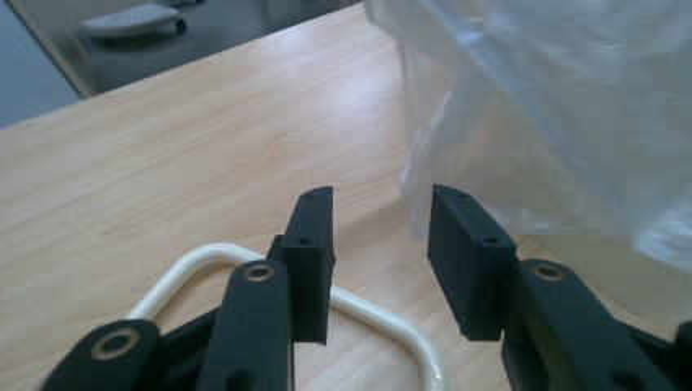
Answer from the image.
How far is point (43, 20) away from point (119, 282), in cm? 130 centimeters
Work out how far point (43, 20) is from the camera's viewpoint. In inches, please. 42 inches
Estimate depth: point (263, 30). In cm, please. 167 centimeters
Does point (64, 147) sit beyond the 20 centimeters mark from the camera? yes
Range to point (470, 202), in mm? 93 millimeters
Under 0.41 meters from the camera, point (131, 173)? yes
